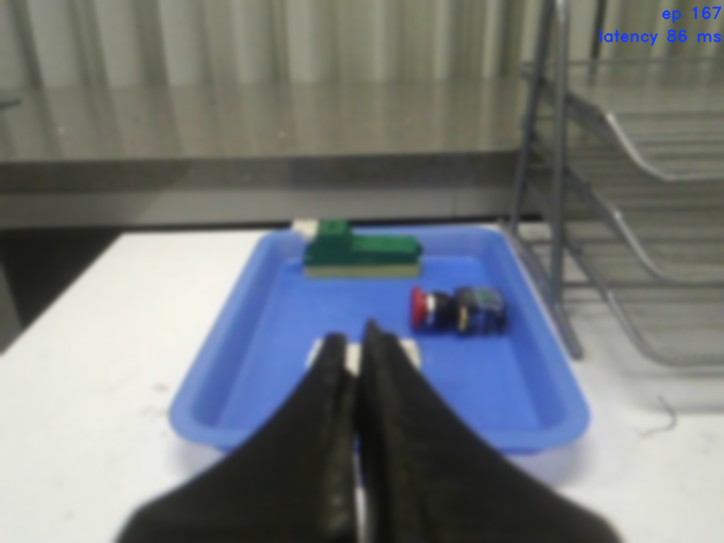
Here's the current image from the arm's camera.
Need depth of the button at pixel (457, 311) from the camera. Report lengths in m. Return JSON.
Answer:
{"estimate_m": 0.456}
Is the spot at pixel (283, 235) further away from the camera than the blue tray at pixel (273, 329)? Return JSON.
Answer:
{"estimate": true}
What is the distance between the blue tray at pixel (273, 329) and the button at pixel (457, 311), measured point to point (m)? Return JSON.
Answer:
{"estimate_m": 0.158}
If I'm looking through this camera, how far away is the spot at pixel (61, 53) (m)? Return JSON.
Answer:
{"estimate_m": 1.231}
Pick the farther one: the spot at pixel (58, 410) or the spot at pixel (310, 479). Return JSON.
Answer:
{"estimate": "spot at pixel (58, 410)"}
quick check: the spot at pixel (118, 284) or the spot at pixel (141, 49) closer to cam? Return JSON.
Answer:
{"estimate": "spot at pixel (118, 284)"}
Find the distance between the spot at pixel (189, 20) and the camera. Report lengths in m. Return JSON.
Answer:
{"estimate_m": 1.174}
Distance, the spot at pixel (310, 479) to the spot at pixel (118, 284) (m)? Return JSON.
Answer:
{"estimate_m": 0.561}
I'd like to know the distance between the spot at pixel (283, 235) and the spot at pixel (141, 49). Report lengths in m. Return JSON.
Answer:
{"estimate_m": 0.853}
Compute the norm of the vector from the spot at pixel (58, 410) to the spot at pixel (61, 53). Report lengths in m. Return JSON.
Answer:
{"estimate_m": 1.091}
